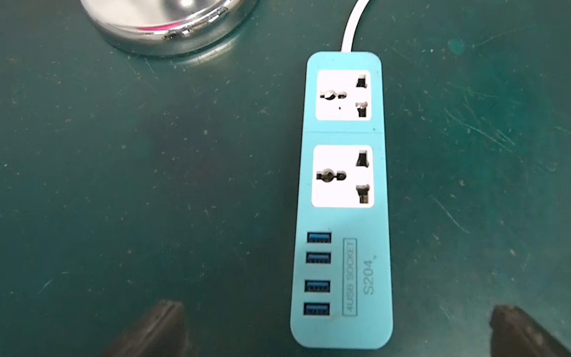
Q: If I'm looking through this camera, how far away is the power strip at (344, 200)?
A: 179 millimeters.
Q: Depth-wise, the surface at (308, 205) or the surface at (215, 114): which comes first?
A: The surface at (308, 205).
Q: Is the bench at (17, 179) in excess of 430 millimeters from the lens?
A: No.
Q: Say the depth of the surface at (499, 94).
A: 211 millimeters.
